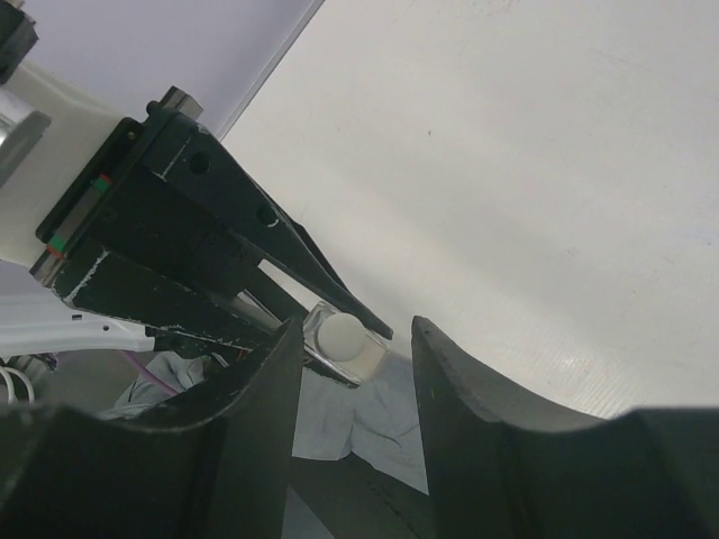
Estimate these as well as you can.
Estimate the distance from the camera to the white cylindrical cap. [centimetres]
Roughly 18.2 cm
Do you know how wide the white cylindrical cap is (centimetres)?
Roughly 2.1 cm
